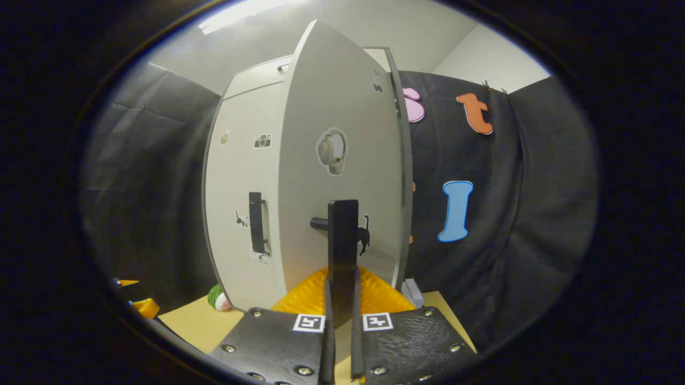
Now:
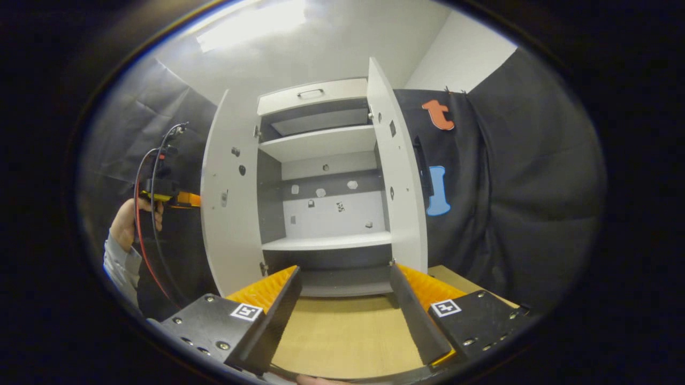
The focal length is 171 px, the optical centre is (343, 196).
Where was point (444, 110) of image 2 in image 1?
[483, 108]
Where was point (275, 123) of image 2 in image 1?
hidden
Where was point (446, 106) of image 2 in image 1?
[485, 103]
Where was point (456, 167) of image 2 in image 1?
[487, 183]
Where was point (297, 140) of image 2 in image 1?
hidden
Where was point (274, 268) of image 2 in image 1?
hidden
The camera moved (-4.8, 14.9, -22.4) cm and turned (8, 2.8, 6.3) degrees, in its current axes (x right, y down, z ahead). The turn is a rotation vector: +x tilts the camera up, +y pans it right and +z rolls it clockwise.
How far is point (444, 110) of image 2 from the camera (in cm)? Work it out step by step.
Match in image 1: (483, 108)
Lens distortion: too large to triangulate
Estimated depth ≈ 87.8 cm
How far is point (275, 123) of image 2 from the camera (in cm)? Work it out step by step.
Match in image 1: hidden, so can't triangulate
Estimated depth ≈ 71.0 cm
